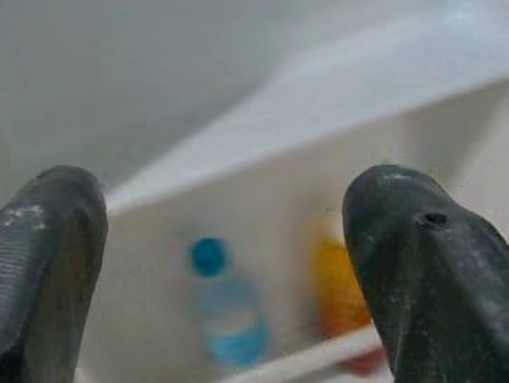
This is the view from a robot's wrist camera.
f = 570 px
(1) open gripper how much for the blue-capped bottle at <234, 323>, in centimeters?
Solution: The real-world width of the blue-capped bottle at <234, 323> is close to 5.0 centimeters.
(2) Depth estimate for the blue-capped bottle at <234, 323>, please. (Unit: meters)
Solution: The camera sees the blue-capped bottle at <234, 323> at a depth of 0.478 meters.
